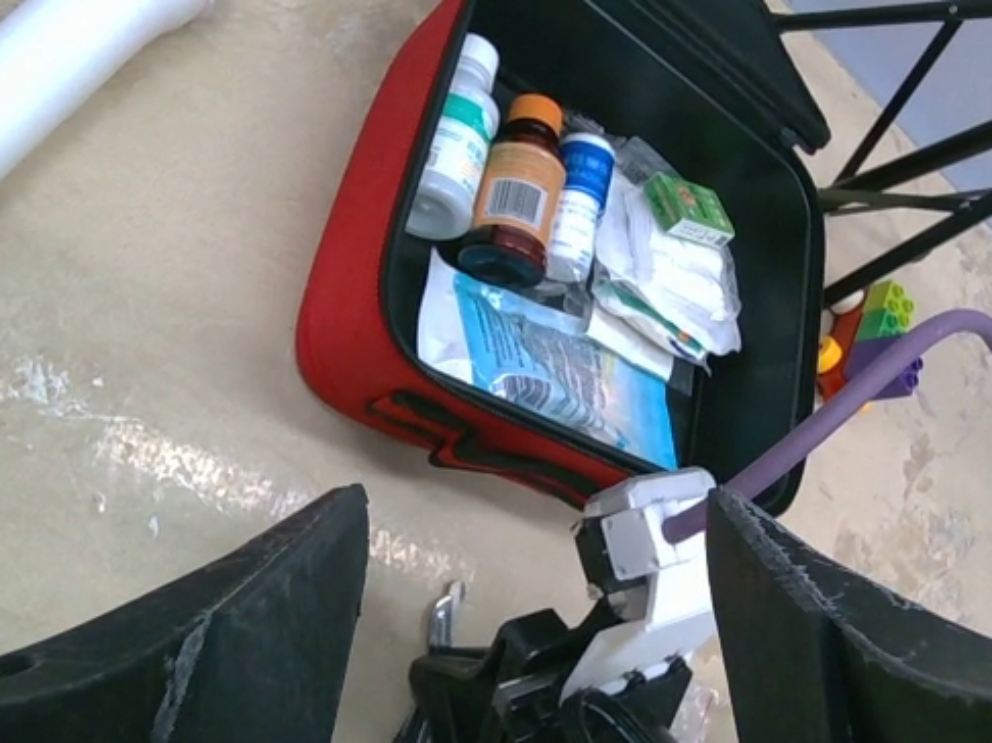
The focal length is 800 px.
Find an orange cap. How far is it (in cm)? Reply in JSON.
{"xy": [531, 107], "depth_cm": 41.2}
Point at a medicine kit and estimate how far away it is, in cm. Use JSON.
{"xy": [627, 23], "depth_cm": 40.4}
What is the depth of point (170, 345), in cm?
31.8
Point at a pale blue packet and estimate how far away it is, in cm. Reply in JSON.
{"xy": [509, 345], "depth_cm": 38.0}
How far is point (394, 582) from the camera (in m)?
0.36
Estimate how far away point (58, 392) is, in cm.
29.1
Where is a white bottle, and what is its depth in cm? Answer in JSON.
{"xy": [439, 217], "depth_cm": 37.1}
